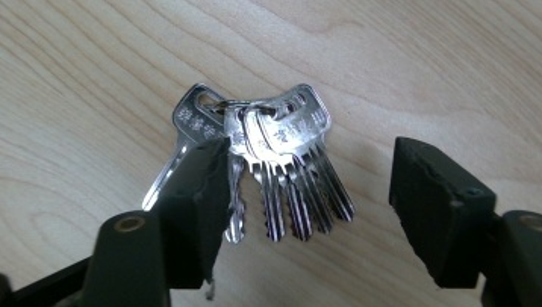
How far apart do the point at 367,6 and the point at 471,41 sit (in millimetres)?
39

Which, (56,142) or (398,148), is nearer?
(398,148)

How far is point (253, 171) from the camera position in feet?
0.368

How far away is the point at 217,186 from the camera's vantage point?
8.3cm

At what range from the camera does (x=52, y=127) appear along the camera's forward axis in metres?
0.123

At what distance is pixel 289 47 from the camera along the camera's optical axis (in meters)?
0.116

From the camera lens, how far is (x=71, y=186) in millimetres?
124

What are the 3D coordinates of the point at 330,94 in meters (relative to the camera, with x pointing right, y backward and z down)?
(0.021, -0.116, -0.021)

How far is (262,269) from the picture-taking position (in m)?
0.120

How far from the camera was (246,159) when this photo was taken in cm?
10.8

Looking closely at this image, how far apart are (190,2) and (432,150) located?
9.5cm

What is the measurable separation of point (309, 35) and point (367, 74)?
0.081ft

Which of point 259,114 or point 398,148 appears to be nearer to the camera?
point 398,148

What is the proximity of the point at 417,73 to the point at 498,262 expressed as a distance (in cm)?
7.1

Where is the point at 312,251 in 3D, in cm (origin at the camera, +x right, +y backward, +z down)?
(1.5, -11.9, 3.5)

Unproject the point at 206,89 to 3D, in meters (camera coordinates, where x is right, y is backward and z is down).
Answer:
(-0.023, -0.118, -0.023)

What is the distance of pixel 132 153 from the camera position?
0.399 feet

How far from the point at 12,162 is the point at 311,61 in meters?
0.116

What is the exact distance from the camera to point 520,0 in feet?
0.359

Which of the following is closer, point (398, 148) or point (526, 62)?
point (398, 148)

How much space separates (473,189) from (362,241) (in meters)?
0.057
